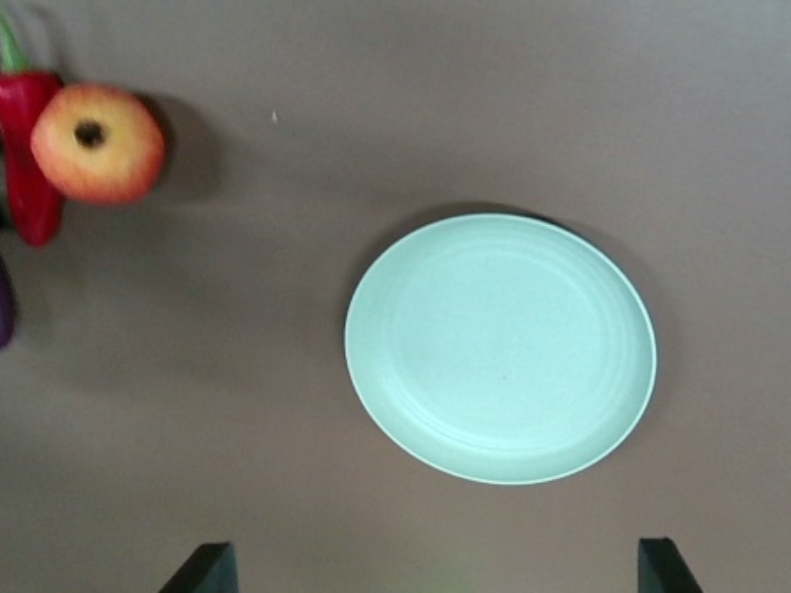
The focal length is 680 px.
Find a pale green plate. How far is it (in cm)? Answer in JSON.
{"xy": [500, 341], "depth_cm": 50.2}
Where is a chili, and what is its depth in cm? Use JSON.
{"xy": [20, 90], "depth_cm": 43.9}
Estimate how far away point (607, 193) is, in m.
0.450
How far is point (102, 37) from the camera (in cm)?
45.3
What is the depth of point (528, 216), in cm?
46.5
